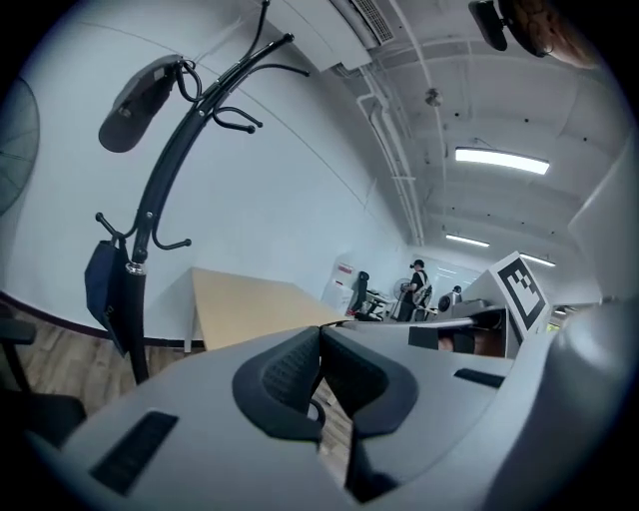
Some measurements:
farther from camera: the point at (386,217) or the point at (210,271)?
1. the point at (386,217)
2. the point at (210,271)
1
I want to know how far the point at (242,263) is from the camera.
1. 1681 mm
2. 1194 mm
2
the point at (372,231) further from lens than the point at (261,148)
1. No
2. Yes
2
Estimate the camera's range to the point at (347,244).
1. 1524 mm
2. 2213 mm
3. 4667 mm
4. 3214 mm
2
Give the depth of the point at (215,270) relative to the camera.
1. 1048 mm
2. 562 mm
1
